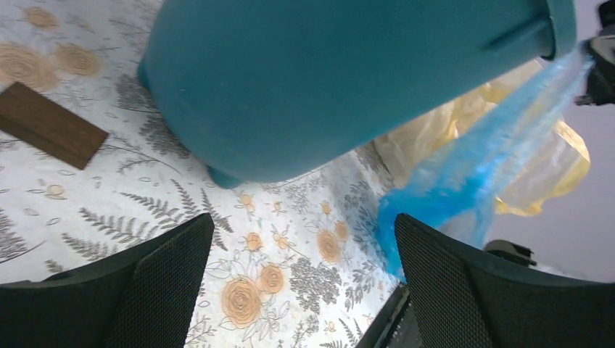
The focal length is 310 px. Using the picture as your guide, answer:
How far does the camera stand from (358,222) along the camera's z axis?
0.46 metres

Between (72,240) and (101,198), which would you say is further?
(101,198)

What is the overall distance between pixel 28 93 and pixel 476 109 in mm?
650

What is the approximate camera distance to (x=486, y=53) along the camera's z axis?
164 mm

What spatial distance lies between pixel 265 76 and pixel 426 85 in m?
0.10

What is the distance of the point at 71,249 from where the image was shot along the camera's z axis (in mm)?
194

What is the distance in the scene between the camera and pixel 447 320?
0.312ft

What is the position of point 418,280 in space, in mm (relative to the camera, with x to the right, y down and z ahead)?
(42, 39, 118)

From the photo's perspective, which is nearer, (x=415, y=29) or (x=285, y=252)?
(x=415, y=29)

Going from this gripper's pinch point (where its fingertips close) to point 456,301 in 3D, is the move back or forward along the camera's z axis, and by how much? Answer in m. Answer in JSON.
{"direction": "back", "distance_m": 0.061}

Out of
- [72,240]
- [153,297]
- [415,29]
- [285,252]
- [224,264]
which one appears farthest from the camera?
[285,252]

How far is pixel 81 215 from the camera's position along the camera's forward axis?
0.21 meters

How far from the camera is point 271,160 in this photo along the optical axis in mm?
249

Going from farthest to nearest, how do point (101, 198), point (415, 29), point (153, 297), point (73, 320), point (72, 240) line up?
point (101, 198), point (72, 240), point (415, 29), point (153, 297), point (73, 320)

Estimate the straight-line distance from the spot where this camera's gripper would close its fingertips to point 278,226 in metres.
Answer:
0.19

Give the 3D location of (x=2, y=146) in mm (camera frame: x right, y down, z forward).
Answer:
(-189, -19, 190)

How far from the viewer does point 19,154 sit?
0.639 feet

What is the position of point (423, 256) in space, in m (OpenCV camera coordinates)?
(0.042, 0.029, 0.114)

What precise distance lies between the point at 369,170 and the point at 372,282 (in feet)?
0.70

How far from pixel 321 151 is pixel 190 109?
105 millimetres

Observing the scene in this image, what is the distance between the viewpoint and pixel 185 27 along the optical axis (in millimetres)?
213

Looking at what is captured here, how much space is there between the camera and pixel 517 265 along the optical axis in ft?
0.27

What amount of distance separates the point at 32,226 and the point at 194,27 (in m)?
0.16

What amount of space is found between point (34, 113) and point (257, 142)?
142 mm

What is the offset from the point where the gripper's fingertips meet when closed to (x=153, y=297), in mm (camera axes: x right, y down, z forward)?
(-44, 17, -58)

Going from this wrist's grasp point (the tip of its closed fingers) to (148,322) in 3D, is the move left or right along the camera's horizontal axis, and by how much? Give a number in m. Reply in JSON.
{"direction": "left", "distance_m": 0.044}

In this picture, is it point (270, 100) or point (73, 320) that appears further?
point (270, 100)
